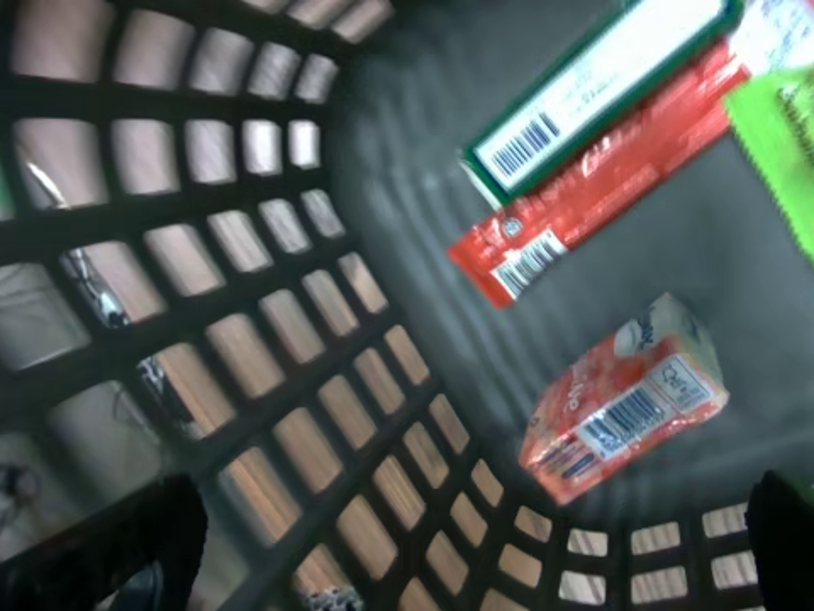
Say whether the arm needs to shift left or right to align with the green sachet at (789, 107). Right.
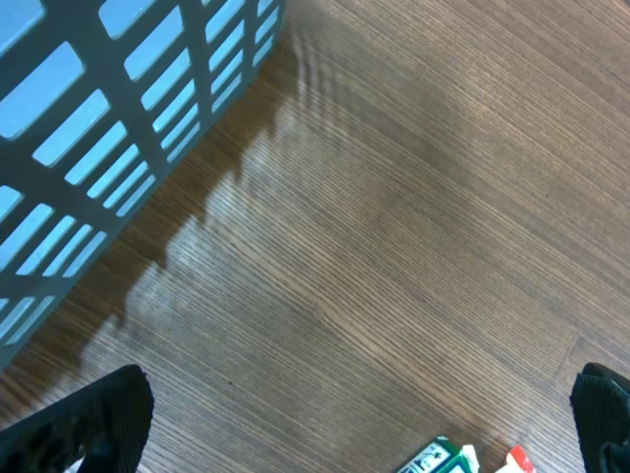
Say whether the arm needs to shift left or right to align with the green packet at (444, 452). Right.
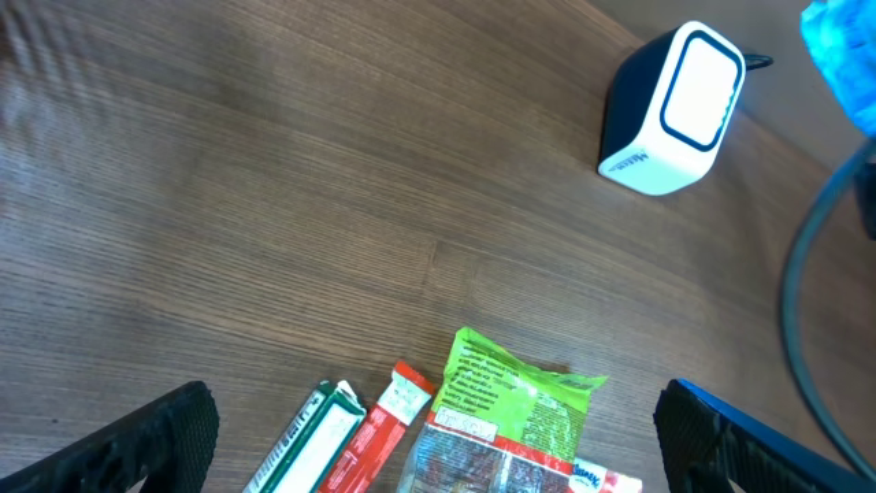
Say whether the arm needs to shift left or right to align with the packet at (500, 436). Right.
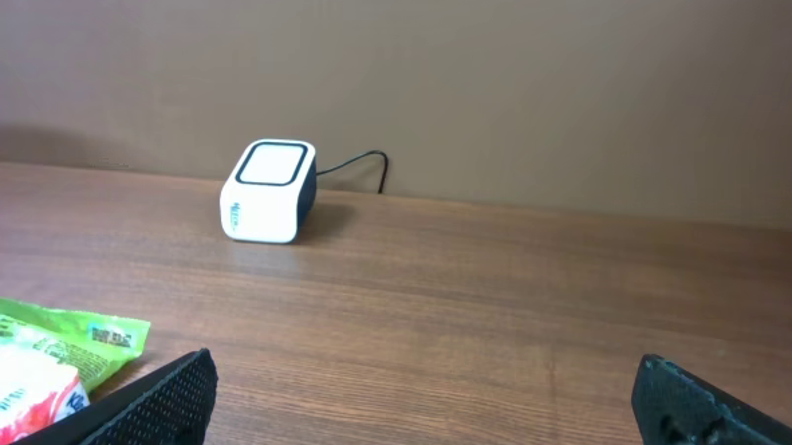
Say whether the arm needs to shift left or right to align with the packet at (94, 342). Left.
